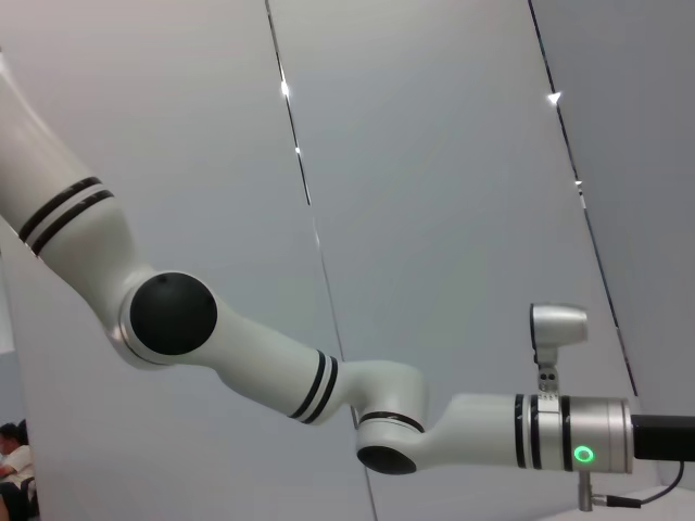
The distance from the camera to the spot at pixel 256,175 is 93.3 centimeters.
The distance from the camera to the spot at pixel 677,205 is 81.6 centimeters.
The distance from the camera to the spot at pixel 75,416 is 83.8 centimeters.
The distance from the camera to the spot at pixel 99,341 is 86.0 centimeters.
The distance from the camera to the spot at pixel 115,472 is 83.4 centimeters.
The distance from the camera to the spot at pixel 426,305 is 93.7 centimeters.
